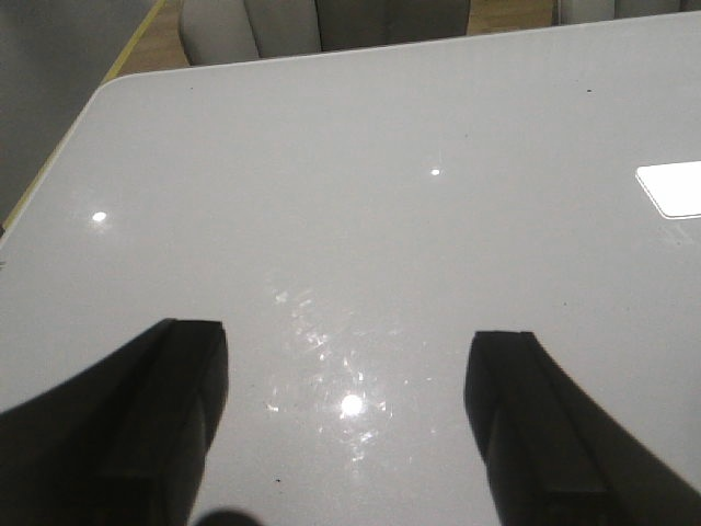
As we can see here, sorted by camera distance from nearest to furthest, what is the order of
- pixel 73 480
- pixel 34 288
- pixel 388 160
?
pixel 73 480 < pixel 34 288 < pixel 388 160

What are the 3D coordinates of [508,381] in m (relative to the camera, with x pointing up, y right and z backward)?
(-0.024, 0.027, -0.092)

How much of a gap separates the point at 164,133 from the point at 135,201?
0.131m

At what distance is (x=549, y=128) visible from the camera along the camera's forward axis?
1.881 ft

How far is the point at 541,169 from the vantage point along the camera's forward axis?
1.715 ft

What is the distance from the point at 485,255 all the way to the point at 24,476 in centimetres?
41.1

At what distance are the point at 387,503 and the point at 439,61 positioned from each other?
56.7 cm

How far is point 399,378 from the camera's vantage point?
36.9 cm

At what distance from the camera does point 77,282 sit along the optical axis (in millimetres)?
475

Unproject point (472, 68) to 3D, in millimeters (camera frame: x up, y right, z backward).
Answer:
(218, 155, -692)

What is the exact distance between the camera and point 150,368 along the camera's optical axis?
94mm

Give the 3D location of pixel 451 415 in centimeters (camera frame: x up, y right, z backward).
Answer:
(-11.3, 6.4, -34.6)

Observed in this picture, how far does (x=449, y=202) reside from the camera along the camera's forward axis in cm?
50.1

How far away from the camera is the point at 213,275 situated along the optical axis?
0.463 metres

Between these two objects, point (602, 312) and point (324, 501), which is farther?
point (602, 312)

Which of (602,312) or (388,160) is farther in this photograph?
(388,160)

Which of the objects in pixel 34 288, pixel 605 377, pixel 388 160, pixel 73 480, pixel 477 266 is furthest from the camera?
pixel 388 160

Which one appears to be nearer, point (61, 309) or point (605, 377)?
point (605, 377)

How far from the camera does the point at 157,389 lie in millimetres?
89

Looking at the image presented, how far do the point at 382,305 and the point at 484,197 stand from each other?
157 mm

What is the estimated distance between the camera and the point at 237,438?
1.149 feet

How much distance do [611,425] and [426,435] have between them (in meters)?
0.273

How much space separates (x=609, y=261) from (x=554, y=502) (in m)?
0.399
